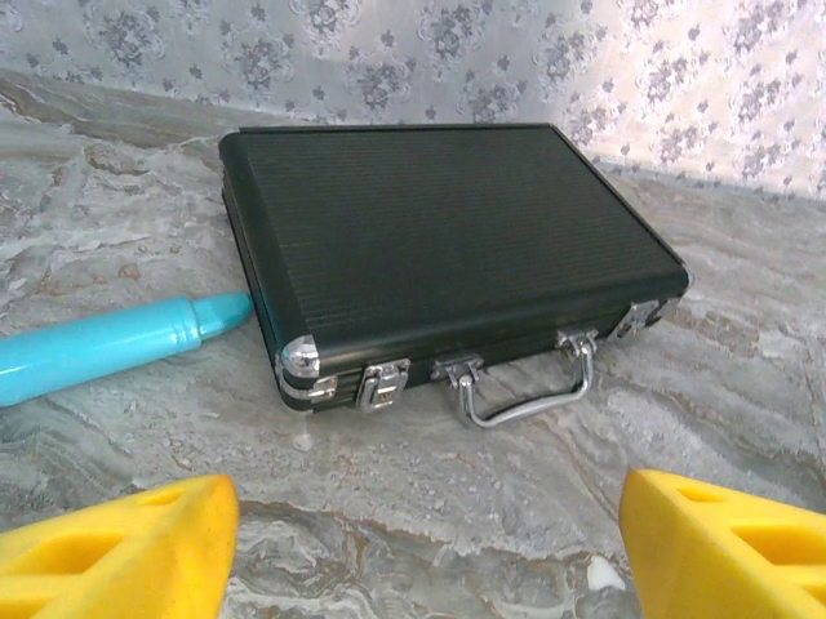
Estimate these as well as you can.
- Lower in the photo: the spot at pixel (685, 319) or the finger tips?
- the finger tips
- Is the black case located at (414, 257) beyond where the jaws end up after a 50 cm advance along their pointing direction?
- no
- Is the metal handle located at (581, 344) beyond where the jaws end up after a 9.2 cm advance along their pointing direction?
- yes
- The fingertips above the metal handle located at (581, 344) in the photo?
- no
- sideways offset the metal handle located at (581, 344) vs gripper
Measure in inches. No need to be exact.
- right by 4 in
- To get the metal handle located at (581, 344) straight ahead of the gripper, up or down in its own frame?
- down
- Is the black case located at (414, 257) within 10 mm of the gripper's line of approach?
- no
